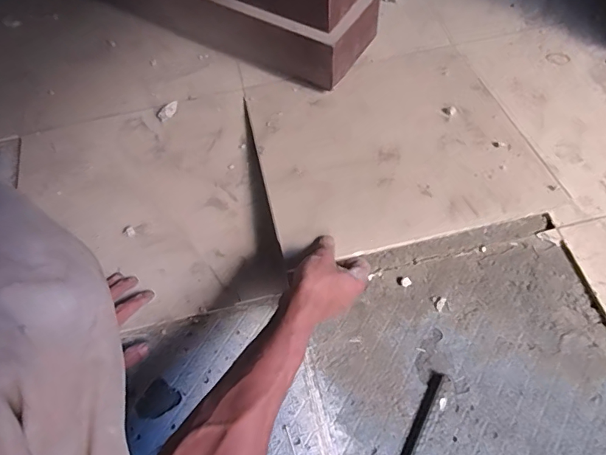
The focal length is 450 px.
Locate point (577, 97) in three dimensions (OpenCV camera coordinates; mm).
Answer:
(463, -219, 761)

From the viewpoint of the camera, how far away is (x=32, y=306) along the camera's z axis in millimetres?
227

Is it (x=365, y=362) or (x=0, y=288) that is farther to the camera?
(x=365, y=362)

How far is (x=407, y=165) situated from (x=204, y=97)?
1.258 ft

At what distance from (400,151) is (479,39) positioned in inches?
12.73

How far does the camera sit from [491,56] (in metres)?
0.811

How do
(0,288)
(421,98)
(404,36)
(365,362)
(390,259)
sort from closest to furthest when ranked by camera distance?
(0,288) → (365,362) → (390,259) → (421,98) → (404,36)

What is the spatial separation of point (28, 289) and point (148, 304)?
421mm

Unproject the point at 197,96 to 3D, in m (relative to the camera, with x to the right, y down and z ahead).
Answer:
(-0.189, -0.235, 0.808)

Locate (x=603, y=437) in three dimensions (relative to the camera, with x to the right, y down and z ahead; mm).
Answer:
(355, 248, 534)

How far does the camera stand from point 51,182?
2.388 feet

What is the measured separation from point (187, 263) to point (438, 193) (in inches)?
14.62

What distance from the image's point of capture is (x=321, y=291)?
19.38 inches

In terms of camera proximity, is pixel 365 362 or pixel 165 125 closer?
pixel 365 362

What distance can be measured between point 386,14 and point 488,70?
22.8 cm

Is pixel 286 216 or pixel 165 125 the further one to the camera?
pixel 165 125

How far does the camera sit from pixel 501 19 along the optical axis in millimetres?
851

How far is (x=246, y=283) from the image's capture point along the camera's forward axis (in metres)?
0.641

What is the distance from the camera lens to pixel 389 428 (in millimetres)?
550

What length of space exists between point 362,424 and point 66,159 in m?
0.618

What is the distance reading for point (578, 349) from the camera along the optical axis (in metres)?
0.584

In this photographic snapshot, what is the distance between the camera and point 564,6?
0.864 metres

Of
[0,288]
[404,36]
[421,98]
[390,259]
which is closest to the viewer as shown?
[0,288]
